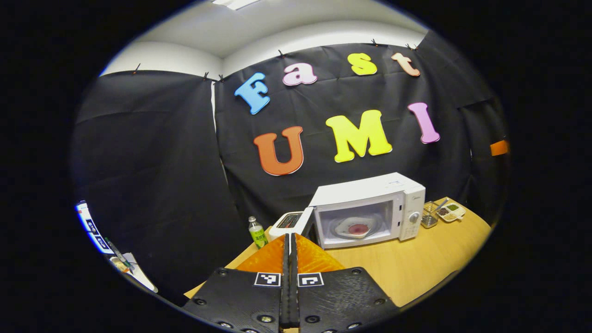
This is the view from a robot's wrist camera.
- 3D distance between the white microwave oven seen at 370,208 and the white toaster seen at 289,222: 14.2 inches
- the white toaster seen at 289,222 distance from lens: 20.4 inches
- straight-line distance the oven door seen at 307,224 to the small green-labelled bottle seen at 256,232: 10.3 inches
